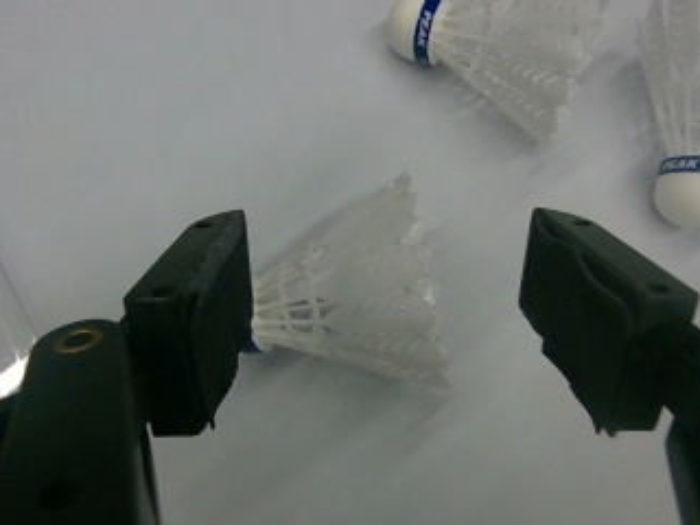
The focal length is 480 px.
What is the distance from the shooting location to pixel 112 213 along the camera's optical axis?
18.2 cm

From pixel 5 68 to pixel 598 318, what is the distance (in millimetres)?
240

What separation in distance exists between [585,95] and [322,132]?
11.4 centimetres

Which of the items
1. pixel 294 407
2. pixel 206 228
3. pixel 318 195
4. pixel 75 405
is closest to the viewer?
pixel 75 405

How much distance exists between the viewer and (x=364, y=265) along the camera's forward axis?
12.6 cm

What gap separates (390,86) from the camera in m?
0.202

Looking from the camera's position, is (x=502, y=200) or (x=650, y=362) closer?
(x=650, y=362)

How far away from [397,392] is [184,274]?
105 millimetres

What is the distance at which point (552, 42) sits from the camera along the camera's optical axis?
0.148 m

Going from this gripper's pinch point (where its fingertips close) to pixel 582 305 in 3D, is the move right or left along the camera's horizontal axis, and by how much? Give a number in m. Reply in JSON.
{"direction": "right", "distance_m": 0.036}

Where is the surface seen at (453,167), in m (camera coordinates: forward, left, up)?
(0.191, -0.042, 0.038)

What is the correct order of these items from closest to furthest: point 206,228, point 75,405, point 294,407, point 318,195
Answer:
point 75,405
point 206,228
point 294,407
point 318,195

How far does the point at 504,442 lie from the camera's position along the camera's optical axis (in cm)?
16.1

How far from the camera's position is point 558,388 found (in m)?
0.166

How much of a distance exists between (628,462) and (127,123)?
0.744 ft

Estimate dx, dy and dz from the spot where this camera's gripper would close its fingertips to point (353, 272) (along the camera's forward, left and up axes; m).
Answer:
(0.021, 0.005, -0.007)

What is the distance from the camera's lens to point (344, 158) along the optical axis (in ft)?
0.627

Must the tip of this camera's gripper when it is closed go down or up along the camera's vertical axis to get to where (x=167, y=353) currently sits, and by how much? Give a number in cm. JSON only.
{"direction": "down", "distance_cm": 1.9}

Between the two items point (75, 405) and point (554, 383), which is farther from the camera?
point (554, 383)

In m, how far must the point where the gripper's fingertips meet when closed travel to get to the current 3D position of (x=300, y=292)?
0.040

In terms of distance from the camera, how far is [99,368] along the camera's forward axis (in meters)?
0.067

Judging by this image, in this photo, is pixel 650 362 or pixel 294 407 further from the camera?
pixel 294 407

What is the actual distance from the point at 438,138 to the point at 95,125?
14.0 cm

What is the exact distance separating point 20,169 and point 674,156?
0.249m

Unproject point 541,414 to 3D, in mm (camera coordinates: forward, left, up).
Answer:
(164, -67, -53)

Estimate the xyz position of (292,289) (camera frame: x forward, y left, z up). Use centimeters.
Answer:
(14.2, 1.7, -0.8)

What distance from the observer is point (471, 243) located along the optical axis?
0.596 ft
